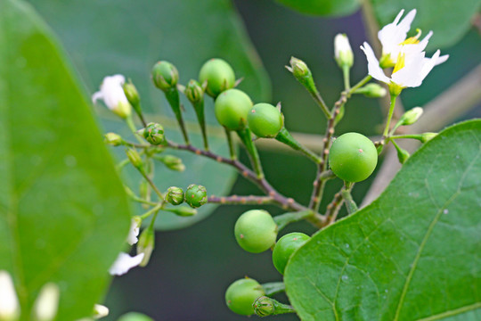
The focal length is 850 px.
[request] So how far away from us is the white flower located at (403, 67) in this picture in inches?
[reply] 8.8 in
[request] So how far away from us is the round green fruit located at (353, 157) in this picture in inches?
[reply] 8.0 in
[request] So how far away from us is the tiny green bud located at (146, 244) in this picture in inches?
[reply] 9.2 in
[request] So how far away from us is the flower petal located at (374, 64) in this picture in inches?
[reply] 8.6 in
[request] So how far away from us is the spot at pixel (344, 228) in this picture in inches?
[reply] 7.8 in
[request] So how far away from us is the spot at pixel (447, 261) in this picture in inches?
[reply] 7.7 in
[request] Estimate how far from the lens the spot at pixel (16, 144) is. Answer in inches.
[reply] 6.7 in
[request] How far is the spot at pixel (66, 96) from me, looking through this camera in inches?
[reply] 6.6 in
